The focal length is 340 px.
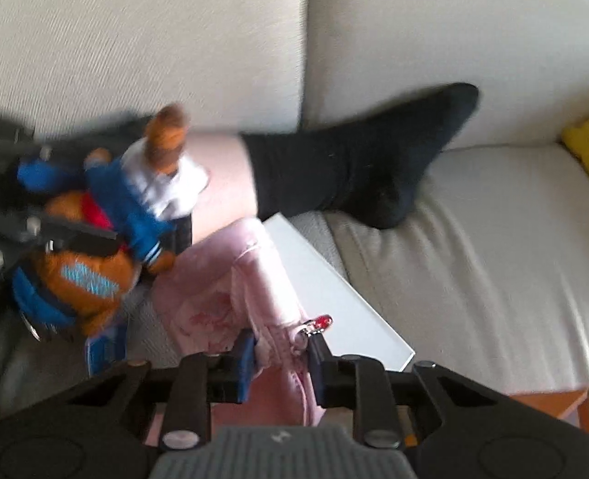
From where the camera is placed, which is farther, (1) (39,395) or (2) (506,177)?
(2) (506,177)

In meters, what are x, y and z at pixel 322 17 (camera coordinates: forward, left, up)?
(0.231, -0.023, 0.181)

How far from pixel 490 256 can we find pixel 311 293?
18.4 cm

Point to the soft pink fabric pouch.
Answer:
[243, 303]

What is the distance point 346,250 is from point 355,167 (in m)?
0.07

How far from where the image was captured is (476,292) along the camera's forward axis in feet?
0.87

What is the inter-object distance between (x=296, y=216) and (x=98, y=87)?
0.19 metres

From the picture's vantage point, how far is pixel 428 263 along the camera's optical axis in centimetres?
28.1

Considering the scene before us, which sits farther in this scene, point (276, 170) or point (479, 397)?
point (276, 170)

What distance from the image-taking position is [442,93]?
280mm

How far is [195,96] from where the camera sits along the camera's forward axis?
0.25 metres

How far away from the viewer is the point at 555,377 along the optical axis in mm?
224

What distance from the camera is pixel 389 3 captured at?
0.740 feet

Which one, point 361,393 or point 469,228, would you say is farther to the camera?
point 469,228

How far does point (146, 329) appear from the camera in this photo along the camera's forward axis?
0.24 m

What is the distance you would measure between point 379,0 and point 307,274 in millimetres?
235

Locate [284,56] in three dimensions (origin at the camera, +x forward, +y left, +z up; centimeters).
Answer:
(24.5, 0.7, 14.8)

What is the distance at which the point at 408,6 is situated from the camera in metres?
0.23
